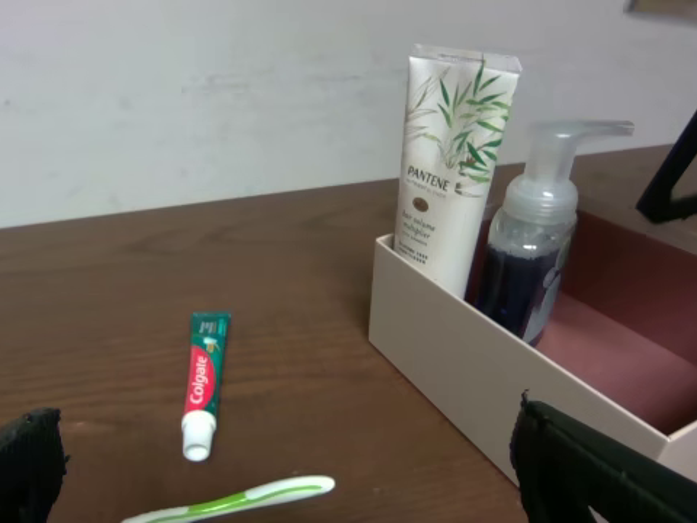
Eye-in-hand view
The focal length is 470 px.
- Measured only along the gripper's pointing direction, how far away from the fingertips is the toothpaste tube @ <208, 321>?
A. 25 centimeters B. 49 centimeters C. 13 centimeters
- A.
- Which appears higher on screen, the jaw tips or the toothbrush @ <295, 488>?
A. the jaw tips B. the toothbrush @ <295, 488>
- A.
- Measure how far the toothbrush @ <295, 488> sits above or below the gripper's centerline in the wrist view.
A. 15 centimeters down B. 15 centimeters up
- A.
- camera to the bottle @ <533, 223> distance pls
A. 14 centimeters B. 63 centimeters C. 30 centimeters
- C.
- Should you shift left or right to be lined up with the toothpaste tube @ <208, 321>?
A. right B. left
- B.
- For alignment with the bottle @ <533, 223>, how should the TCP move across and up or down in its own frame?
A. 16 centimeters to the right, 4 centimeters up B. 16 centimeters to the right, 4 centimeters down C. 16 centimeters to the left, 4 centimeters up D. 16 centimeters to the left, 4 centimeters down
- B.
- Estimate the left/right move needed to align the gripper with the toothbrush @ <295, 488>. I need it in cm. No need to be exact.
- 1 centimeter to the right
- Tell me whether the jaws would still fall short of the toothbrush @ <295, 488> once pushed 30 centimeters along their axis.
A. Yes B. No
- B.
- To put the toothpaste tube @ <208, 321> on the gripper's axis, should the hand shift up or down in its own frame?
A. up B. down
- B.
